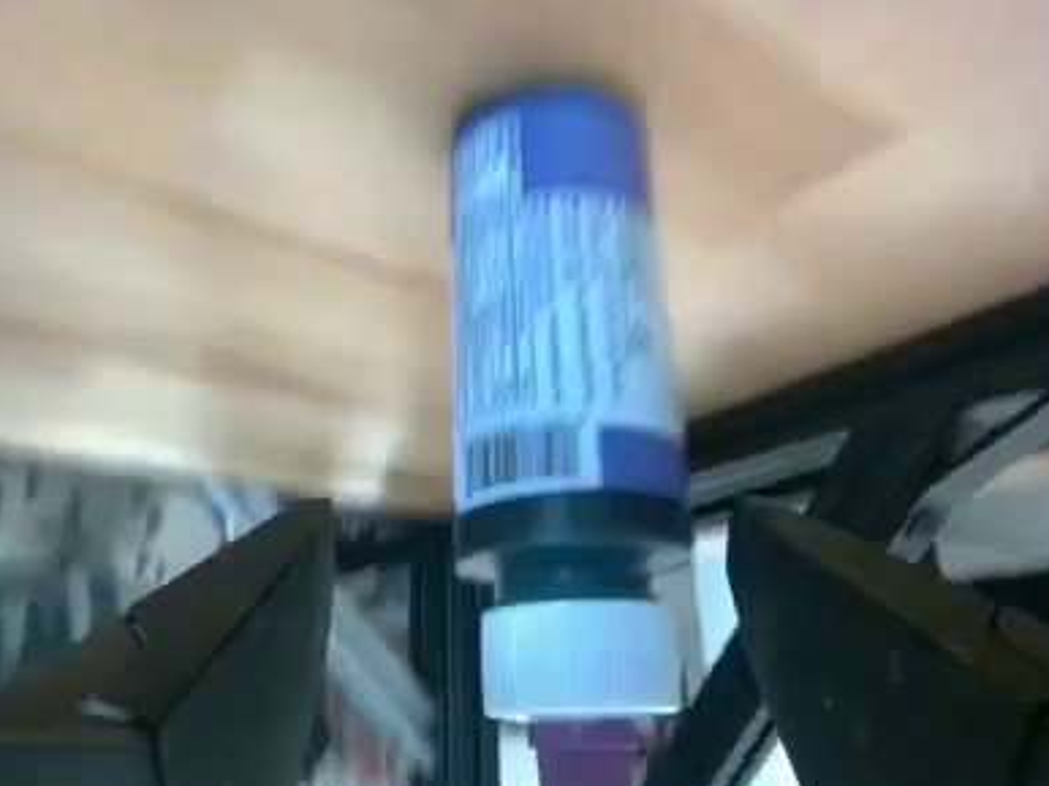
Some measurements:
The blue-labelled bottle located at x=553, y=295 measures 1.3 in across.
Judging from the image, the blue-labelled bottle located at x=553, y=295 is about 3.8 in long.
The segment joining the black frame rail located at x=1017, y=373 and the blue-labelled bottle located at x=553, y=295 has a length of 5.9 in.
